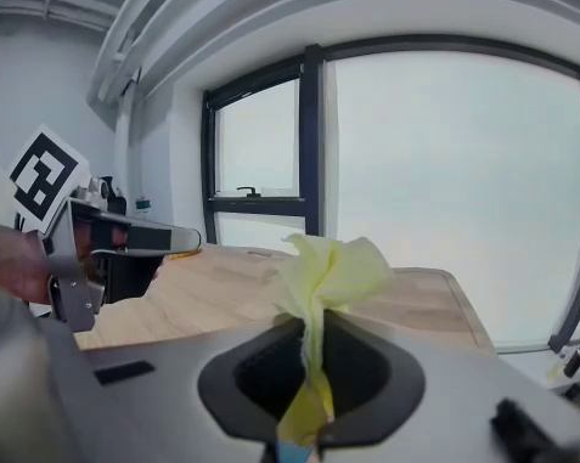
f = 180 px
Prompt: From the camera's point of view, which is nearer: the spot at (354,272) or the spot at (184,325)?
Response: the spot at (354,272)

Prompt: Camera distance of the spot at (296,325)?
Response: 8.8 centimetres

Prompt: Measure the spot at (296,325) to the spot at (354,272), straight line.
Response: 4.5 centimetres

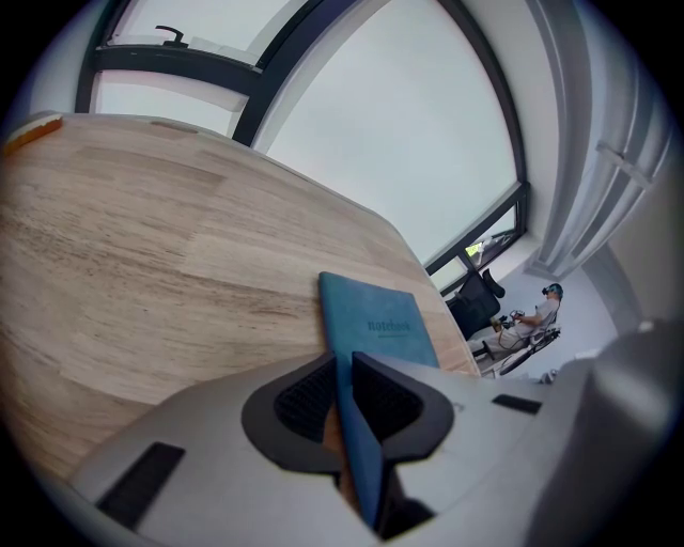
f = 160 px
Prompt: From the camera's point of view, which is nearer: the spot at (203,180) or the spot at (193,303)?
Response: the spot at (193,303)

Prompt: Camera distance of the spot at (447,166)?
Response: 75.3 centimetres

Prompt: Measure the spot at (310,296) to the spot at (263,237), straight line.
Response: 7.3 centimetres

